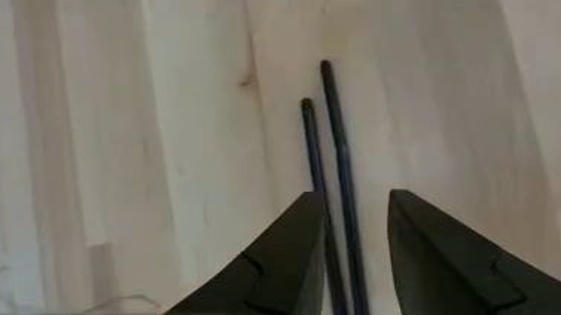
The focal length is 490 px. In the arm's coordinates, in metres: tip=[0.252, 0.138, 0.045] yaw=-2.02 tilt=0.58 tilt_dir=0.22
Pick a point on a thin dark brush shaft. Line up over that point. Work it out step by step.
Thin dark brush shaft: pixel (345, 182)
Going straight down, the gripper lands at: (415, 207)
Offset right in the image ≈ -0.024 m
Offset up in the image ≈ 0.008 m
Image right, in the arm's axes = (cos(yaw), sin(yaw)) = (cos(-2.02), sin(-2.02)) = (-0.434, -0.901)
Image up, in the arm's axes = (-sin(yaw), cos(yaw)) = (0.901, -0.434)
Move = offset right × image right + offset up × image up = -0.024 × (-0.434, -0.901) + 0.008 × (0.901, -0.434) = (0.018, 0.018) m
Target = tip + move = (0.252, 0.138) + (0.018, 0.018) = (0.270, 0.156) m
Distance to move = √(0.018² + 0.018²) = 0.025 m
Lined up to begin with (within 0.02 m)? 0.025 ≥ 0.02, so no
